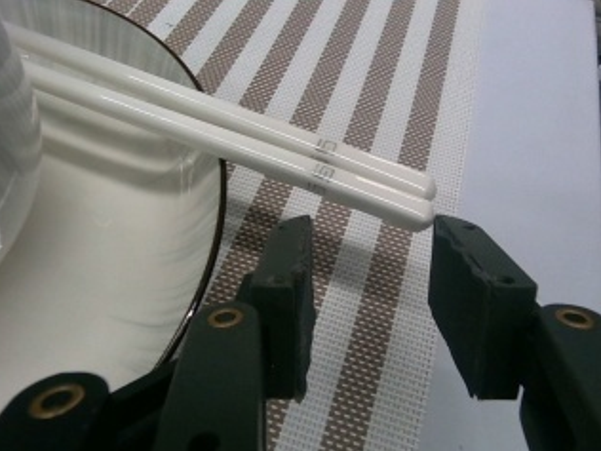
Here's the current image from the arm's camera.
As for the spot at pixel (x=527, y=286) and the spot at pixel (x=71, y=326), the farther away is the spot at pixel (x=71, y=326).
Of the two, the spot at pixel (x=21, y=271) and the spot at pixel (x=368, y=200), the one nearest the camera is the spot at pixel (x=368, y=200).
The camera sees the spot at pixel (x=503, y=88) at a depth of eighteen centimetres.
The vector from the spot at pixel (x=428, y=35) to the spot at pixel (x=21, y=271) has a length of nineteen centimetres.
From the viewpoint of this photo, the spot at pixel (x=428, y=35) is twenty centimetres away.
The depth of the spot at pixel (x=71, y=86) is twelve centimetres.
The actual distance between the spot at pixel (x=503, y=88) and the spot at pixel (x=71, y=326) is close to nineteen centimetres.
